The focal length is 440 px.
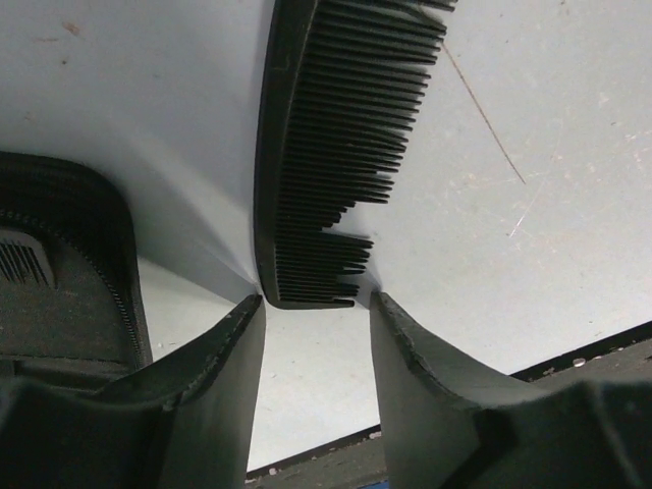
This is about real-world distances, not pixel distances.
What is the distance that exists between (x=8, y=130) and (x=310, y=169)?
0.239ft

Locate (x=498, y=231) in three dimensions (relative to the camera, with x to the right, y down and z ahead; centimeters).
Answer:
(5.1, -0.4, 13.0)

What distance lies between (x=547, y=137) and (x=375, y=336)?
72 mm

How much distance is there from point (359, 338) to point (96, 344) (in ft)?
0.31

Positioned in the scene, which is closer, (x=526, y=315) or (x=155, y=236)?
(x=155, y=236)

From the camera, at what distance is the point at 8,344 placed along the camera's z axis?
152mm

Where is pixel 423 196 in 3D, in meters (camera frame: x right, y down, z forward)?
(0.027, -0.013, 0.120)

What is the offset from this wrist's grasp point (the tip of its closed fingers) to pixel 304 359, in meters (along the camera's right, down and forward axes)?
(-0.006, 0.027, 0.027)

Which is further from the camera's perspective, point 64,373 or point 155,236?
point 64,373

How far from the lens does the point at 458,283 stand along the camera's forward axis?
146mm

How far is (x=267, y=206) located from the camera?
12.0 cm

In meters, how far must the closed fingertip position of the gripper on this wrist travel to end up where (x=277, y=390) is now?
0.07

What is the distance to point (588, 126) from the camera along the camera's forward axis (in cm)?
10.6

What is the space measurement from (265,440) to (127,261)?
0.15 m

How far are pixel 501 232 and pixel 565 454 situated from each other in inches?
4.00

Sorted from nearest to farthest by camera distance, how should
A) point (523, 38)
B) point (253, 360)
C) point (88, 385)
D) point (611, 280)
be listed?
point (523, 38) < point (253, 360) < point (611, 280) < point (88, 385)

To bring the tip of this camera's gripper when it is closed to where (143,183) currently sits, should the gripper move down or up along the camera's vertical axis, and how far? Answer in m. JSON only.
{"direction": "up", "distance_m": 0.035}

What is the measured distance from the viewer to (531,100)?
10.1 centimetres

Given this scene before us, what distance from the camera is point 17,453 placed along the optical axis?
3.4cm

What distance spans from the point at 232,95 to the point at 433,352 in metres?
0.07

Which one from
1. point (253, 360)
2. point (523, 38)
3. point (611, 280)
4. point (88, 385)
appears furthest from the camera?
point (88, 385)

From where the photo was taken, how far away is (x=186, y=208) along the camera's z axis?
4.77 inches

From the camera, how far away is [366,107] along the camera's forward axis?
0.10 meters

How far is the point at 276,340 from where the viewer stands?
0.549 ft

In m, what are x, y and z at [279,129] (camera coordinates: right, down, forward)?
(-0.011, -0.027, 0.104)

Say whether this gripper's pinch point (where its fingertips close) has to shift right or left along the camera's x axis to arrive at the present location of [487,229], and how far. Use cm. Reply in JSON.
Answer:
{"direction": "right", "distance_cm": 5.1}
